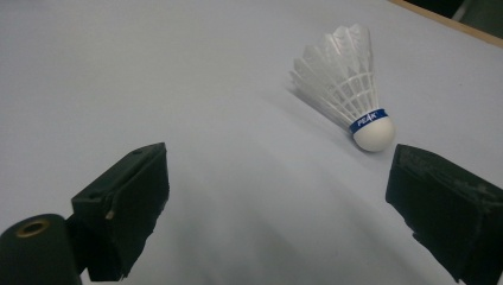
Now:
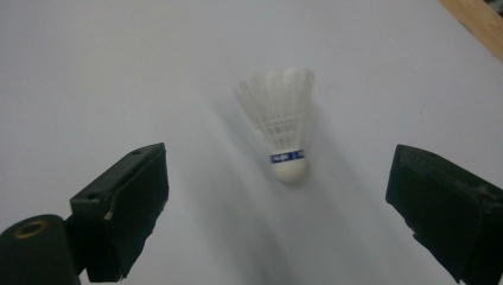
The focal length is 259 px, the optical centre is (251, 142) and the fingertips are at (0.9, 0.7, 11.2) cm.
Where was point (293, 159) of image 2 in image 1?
[381, 117]
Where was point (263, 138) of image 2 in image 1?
[336, 110]
